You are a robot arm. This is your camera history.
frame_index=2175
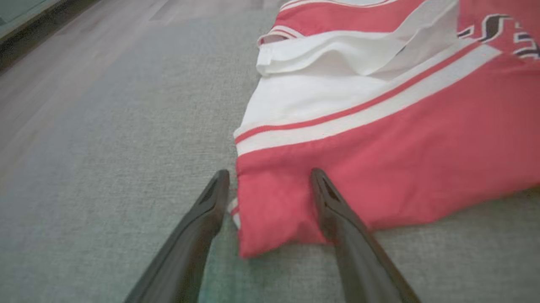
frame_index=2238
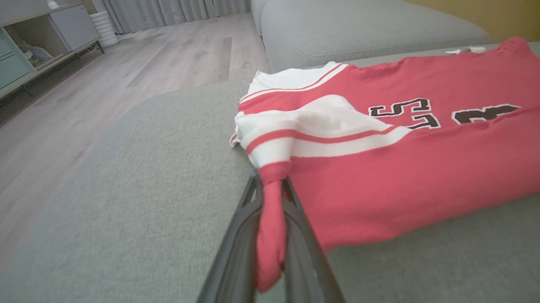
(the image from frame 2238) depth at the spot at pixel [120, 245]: 0.154 meters
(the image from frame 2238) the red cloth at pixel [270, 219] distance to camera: 0.077 meters
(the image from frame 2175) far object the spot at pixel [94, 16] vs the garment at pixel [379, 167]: the spot at pixel [94, 16]
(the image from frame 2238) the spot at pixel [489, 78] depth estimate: 0.236 meters
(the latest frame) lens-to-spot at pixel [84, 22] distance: 1.959 meters
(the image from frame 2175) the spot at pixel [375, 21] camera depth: 0.170 meters
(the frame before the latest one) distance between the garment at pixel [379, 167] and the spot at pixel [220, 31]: 0.220 meters
